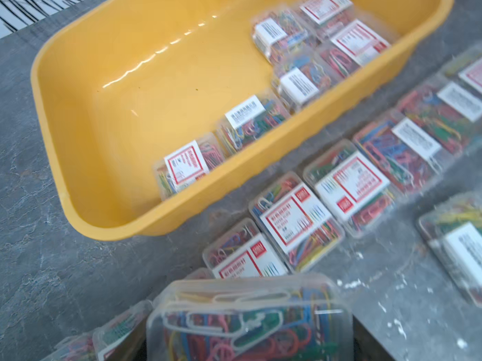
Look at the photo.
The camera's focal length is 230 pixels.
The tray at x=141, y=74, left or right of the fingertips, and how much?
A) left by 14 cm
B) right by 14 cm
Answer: A)
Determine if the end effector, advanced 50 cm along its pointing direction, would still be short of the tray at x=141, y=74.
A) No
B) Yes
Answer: A)
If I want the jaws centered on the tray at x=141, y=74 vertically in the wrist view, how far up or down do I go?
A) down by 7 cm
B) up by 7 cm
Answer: B)
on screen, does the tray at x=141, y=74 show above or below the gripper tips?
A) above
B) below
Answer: A)
